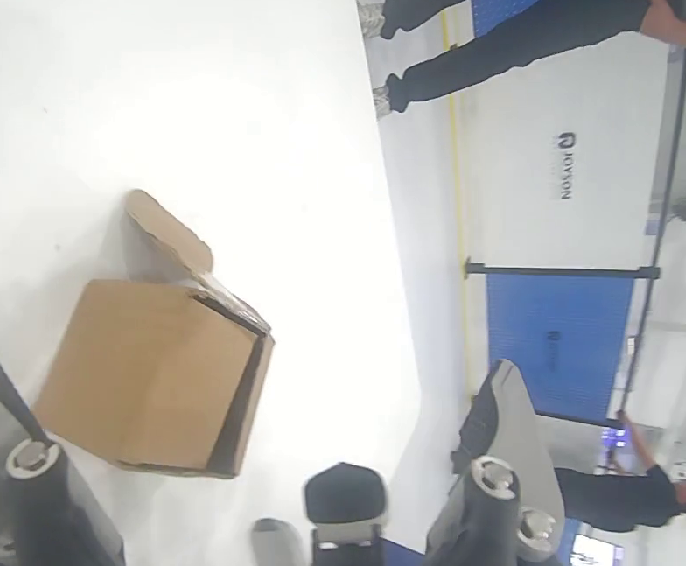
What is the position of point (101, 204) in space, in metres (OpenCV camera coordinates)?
(-0.132, -0.045, 0.220)

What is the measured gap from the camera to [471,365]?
3.934 m

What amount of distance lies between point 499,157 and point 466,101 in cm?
41.1

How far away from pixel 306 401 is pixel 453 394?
3474 millimetres

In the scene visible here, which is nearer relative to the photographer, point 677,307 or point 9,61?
point 9,61

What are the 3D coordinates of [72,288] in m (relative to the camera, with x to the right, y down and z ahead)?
(-0.143, 0.001, 0.205)

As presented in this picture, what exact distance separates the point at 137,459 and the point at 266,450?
0.701ft

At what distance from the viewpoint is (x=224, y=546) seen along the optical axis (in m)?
0.318

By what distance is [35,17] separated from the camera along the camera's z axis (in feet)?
0.611

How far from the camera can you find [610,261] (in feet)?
10.023

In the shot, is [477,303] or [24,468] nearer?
[24,468]

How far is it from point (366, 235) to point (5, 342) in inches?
15.59

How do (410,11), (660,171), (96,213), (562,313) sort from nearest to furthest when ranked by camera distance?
(96,213), (410,11), (660,171), (562,313)

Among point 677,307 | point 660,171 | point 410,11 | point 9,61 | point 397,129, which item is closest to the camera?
point 9,61

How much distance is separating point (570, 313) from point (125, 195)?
3.573m

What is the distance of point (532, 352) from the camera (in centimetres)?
361.3

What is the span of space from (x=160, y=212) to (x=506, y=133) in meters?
3.028

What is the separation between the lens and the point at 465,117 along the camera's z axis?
9.738ft

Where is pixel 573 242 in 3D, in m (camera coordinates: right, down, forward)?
(1.526, -0.255, 3.094)

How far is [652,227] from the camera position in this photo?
284.1 centimetres

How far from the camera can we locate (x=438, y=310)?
3.035 meters

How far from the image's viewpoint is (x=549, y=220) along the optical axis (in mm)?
3079
